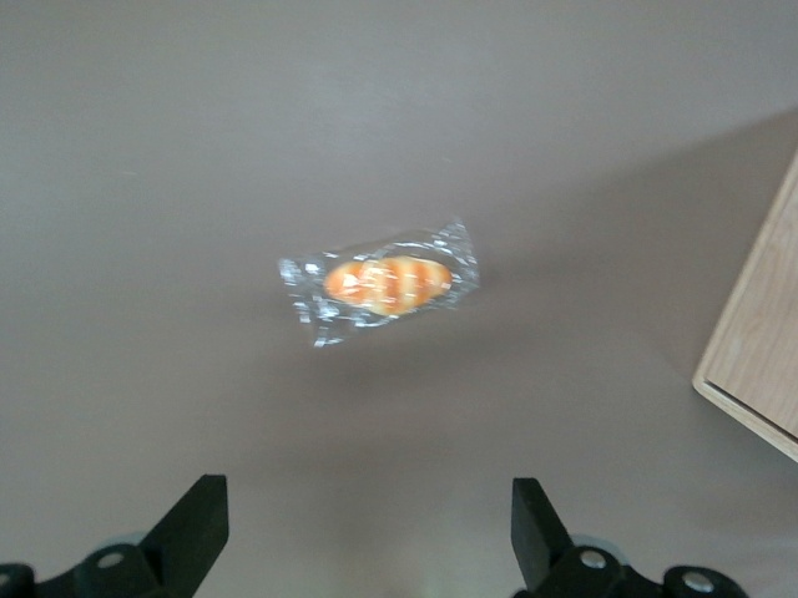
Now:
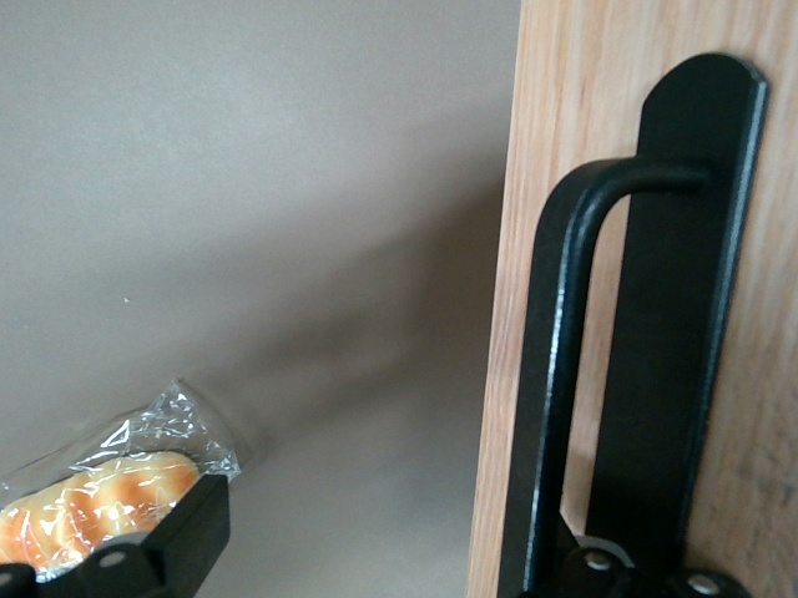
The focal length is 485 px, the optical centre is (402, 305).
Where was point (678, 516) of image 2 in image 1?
moved
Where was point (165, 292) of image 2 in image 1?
[468, 160]
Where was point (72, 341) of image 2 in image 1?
[409, 176]
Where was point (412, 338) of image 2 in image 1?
[605, 237]
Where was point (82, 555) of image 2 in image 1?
[381, 301]
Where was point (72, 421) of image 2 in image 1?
[390, 225]
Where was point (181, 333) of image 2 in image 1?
[468, 189]
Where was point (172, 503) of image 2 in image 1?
[436, 289]
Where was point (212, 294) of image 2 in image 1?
[493, 170]
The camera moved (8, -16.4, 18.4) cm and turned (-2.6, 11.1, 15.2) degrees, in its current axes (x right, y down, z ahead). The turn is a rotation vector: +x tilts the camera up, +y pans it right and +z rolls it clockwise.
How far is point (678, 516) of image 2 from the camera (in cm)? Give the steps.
In image 1: it moved, so can't triangulate
Estimated depth ≈ 10.1 cm
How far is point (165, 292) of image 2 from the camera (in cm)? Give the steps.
In image 1: (468, 160)
Lens distortion: small
With the camera's turn undone = (468, 160) rotated by (2.6, -11.1, -15.2) degrees = (331, 136)
Parallax in x = 331 - 165 = 166 px
Pixels from centre = 331 - 402 = -71 px
Depth = (focal length × move right - pixels from centre × move ahead) / parallax = (485 × 8 - (-71) × 18.4) / 166 = (3880 - (-1306.4)) / 166 = 5186.4 / 166 = 31.2 cm
